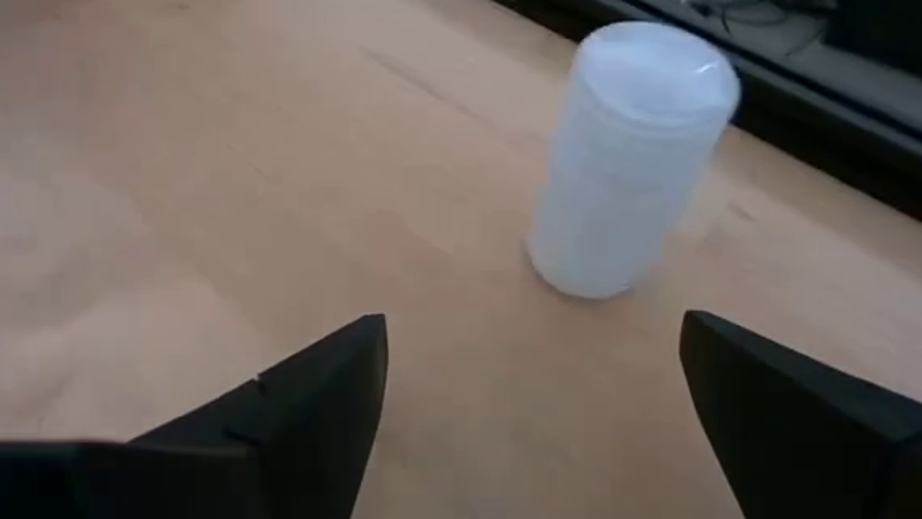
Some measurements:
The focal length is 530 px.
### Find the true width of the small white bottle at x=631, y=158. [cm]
3.2 centimetres

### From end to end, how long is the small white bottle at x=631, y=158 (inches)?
2.6 inches

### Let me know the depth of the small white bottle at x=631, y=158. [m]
0.100 metres

